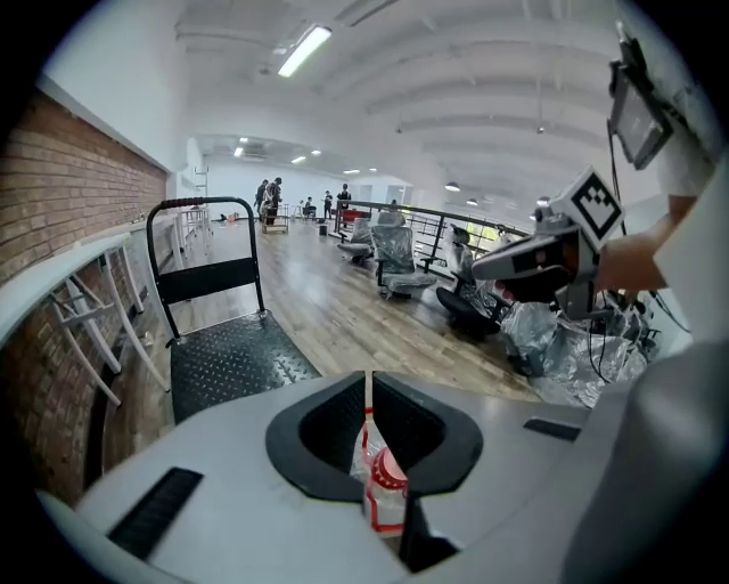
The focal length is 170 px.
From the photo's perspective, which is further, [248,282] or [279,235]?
[279,235]

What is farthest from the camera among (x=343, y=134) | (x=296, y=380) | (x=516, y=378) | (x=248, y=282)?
(x=343, y=134)

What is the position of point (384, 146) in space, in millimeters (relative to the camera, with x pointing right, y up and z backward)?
(447, 3849, -3808)

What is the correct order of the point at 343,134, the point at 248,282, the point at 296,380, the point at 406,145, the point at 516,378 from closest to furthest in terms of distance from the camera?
the point at 296,380 → the point at 248,282 → the point at 516,378 → the point at 343,134 → the point at 406,145

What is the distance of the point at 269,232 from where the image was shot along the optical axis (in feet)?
13.618

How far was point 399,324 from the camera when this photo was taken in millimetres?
1389

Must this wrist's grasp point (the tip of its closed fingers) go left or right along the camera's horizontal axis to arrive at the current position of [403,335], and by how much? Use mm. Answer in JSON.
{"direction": "right", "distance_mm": 264}

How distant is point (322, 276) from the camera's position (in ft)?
6.700

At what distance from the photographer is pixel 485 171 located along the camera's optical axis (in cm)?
426.9

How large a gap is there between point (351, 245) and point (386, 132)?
12.082 feet

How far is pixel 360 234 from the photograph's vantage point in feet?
8.975

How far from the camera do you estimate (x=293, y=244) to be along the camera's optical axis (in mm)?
3319

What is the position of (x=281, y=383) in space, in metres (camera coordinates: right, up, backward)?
(-0.339, -0.368, -0.594)

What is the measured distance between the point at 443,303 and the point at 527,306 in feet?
2.047

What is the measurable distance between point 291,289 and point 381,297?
3.036 ft

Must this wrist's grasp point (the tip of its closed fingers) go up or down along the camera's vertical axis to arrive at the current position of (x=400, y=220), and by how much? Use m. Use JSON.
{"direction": "up", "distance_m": 0.880}

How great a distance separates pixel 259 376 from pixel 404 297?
151.9 cm

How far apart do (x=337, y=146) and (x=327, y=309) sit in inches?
158.91

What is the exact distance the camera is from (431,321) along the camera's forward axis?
1.488 m

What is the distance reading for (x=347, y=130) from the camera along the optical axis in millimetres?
3186

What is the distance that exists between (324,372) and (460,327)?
122.8cm

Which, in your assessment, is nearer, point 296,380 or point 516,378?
point 296,380

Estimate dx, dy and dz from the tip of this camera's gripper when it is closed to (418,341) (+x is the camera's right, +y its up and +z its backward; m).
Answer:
(0.369, -0.323, -1.111)

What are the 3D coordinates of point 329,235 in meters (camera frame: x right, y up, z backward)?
(-1.040, 1.519, -4.561)

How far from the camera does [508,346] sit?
3.229 ft

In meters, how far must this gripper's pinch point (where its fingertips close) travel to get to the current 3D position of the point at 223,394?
0.743

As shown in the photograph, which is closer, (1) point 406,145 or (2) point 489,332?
(2) point 489,332
